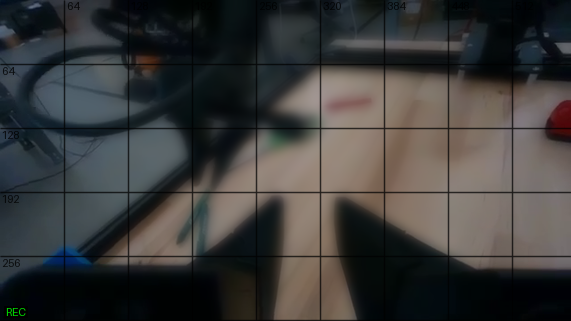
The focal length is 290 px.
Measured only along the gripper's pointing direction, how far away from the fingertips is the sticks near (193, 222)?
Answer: I'd say 0.219 metres.
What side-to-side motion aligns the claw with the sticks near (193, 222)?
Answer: About 0.130 metres to the left.
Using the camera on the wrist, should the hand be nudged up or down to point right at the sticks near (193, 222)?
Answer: It has to go down to point at the sticks near (193, 222).
